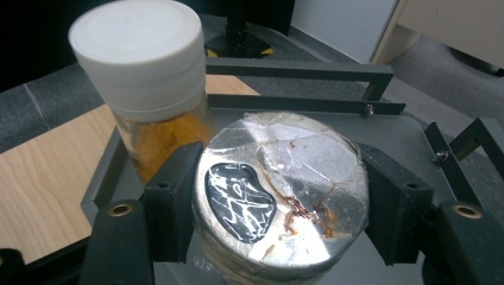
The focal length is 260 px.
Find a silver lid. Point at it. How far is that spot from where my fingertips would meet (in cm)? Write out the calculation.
Where the fingertips would meet: at (272, 157), depth ≈ 11.2 cm
Silver lid: at (282, 194), depth ≈ 7.9 cm
Forward = object depth − fingertip depth = 7.9 − 11.2 = -3.3 cm
Right of the fingertips ≈ 0.1 cm
Down from the fingertips ≈ 0.9 cm
Straight-line distance = √(forward² + right² + down²) = √((-3.3)² + 0.1² + 0.9²) = 3.4 cm
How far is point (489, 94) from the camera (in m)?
1.53
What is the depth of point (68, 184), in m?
0.39
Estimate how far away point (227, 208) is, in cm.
7.6
